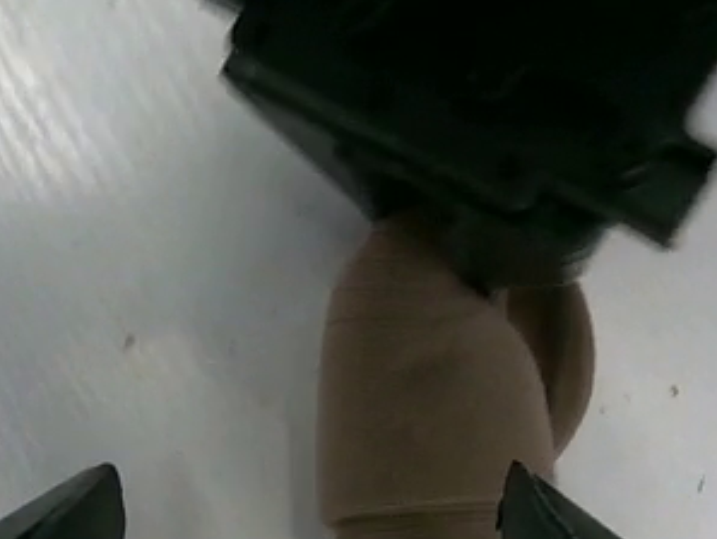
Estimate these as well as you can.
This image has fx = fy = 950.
Point (674, 22) appears at a camera distance of 12.1 centimetres.
Point (152, 78) appears at a camera distance of 22.8 centimetres.
The rolled sock at (424, 431) appears at a camera distance of 18.3 centimetres.
Point (520, 109) appears at a camera distance of 12.7 centimetres.
Point (578, 441) appears at a camera distance of 24.0 centimetres.
Point (400, 193) appears at a camera distance of 18.5 centimetres.
Point (624, 167) lies at roughly 12.1 centimetres from the camera.
From the lens, point (427, 160) is about 13.1 centimetres away.
